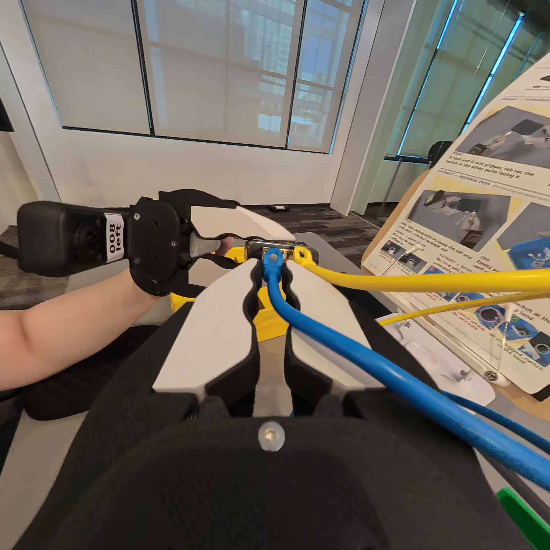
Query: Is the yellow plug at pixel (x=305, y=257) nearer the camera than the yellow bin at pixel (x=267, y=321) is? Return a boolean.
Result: true
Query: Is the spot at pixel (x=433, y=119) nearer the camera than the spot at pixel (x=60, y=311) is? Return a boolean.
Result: false
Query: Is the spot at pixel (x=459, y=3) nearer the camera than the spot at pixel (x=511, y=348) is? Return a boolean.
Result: false
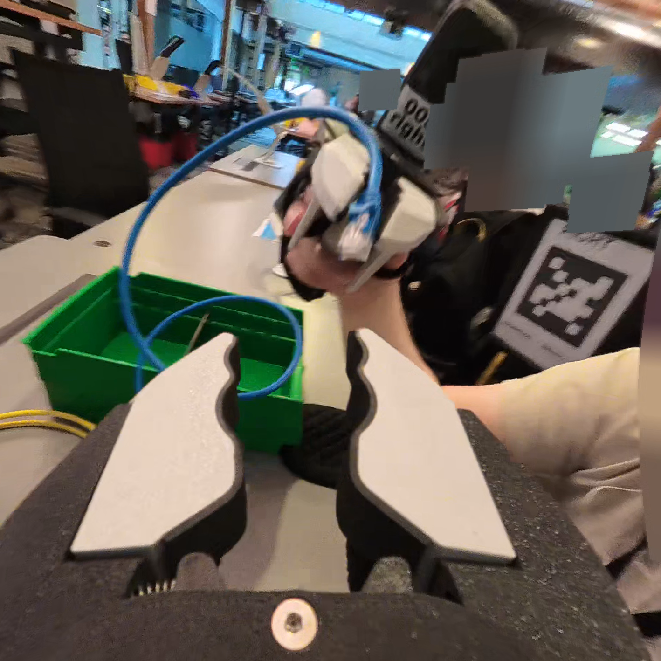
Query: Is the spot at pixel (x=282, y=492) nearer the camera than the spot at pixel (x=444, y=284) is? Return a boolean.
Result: true
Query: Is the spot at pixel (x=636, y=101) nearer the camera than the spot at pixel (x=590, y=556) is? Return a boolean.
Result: false
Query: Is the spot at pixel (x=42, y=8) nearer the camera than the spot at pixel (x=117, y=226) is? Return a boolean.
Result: false
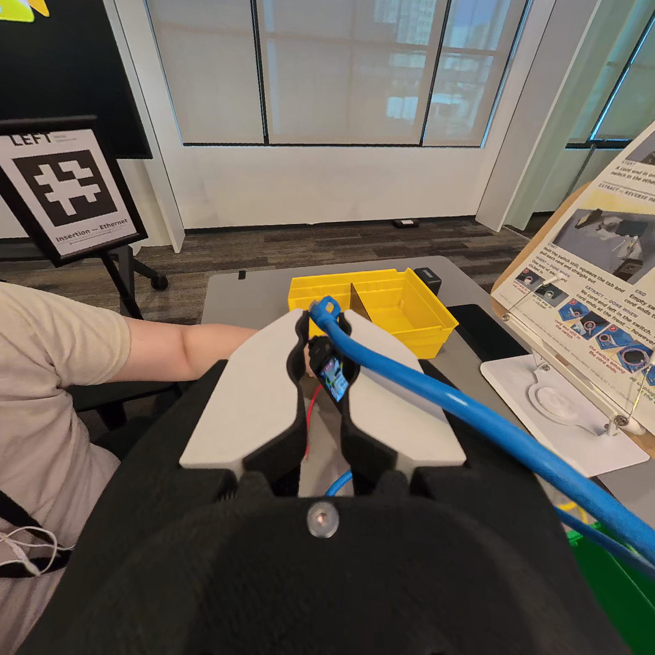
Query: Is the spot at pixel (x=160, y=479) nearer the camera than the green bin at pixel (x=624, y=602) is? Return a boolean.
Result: true
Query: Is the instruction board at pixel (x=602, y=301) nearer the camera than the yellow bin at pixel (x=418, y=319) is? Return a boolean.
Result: true
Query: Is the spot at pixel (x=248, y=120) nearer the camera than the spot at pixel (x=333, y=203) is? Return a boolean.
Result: true
